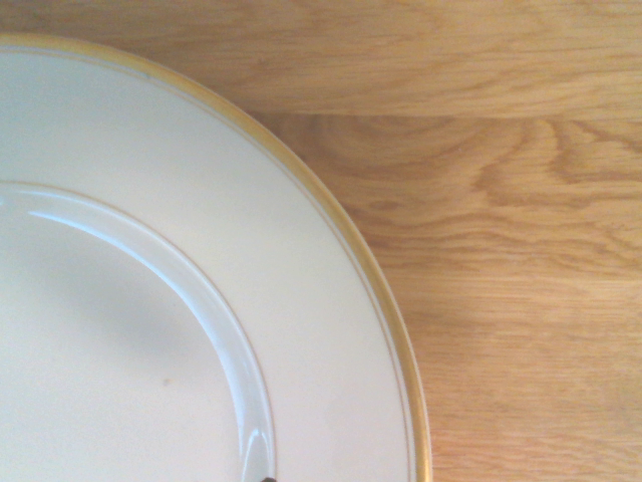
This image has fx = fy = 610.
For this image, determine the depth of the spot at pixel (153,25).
0.186 m

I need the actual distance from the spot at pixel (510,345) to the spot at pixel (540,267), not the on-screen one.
0.025 m

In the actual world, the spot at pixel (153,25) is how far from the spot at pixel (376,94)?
0.071 m

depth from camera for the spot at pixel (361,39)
0.186 m

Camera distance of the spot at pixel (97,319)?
0.181 m

